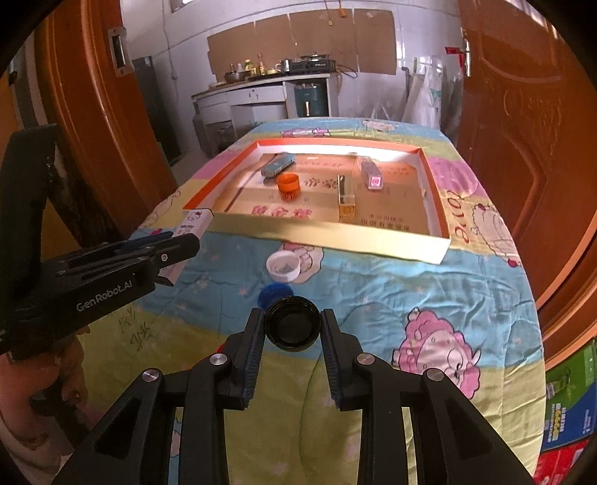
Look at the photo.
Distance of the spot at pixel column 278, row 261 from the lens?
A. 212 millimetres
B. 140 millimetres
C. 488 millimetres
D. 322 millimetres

A

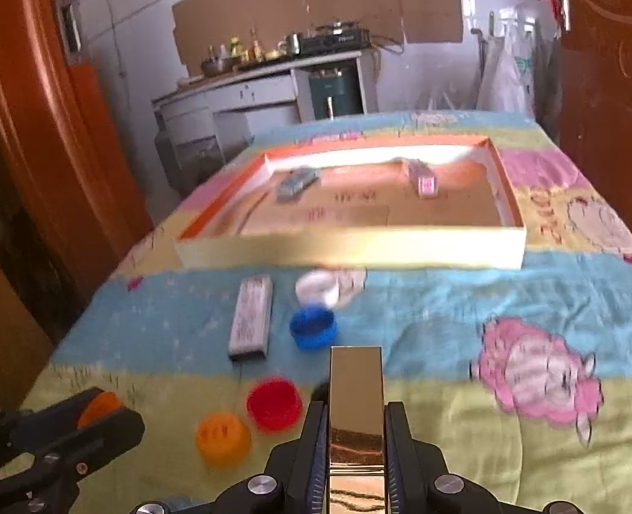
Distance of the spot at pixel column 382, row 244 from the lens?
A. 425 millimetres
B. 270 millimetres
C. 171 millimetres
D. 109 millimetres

B

